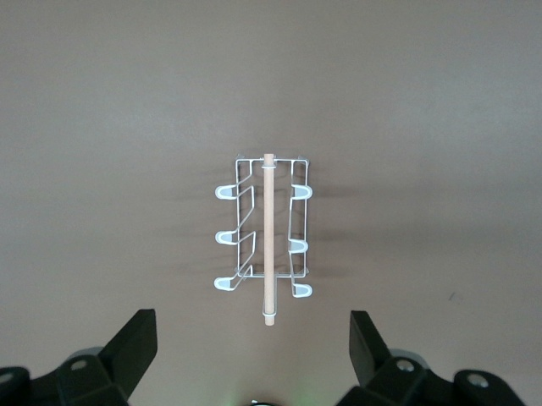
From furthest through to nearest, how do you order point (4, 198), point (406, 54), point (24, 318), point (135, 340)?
point (24, 318) → point (4, 198) → point (406, 54) → point (135, 340)

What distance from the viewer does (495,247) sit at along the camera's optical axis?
632mm

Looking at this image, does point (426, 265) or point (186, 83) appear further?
point (426, 265)

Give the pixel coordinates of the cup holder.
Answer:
(264, 229)

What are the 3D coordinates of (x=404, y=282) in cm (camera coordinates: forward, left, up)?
(65.0, -26.0, -15.0)

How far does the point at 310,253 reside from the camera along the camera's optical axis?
64.4cm

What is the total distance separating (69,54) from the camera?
0.590 metres

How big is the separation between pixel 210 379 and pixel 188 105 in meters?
0.566

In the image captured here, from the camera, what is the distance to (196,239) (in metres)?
0.645

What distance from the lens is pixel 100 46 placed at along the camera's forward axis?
587 mm

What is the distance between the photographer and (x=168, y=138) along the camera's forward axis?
61.2 centimetres

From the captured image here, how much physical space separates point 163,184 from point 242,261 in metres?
0.213

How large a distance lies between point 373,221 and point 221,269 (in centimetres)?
31.1

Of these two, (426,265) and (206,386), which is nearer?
(426,265)

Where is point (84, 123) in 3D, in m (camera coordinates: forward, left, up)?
(0.611, 0.355, 0.157)

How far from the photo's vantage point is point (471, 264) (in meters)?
0.640

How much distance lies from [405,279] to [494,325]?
212 mm

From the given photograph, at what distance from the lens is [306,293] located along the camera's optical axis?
1.600ft
